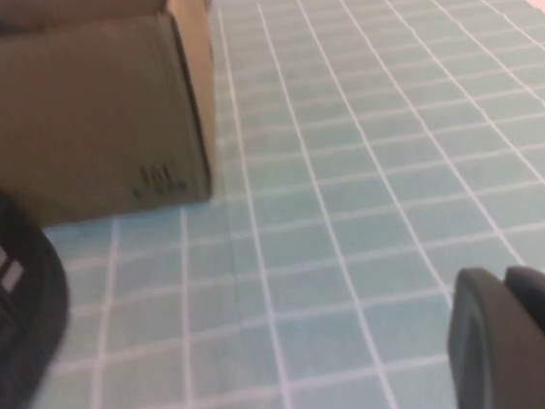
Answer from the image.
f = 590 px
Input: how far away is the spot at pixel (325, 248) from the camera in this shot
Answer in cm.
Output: It's about 36.4 centimetres away.
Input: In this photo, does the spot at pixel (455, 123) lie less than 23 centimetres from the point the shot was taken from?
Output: no
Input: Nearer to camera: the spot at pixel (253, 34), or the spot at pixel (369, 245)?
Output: The spot at pixel (369, 245) is closer to the camera.
